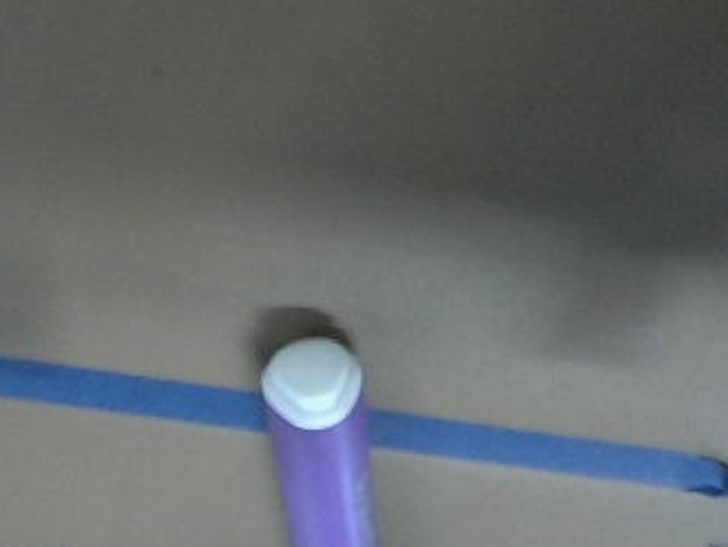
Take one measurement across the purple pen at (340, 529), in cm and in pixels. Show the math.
Real size ≈ 1.5 cm
Edges: (291, 537), (374, 525)
Apparent size = √((374 - 291)² + (537 - 525)²) = 84 px
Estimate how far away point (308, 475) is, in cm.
17.2
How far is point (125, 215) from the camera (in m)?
0.15
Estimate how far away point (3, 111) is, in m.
0.14
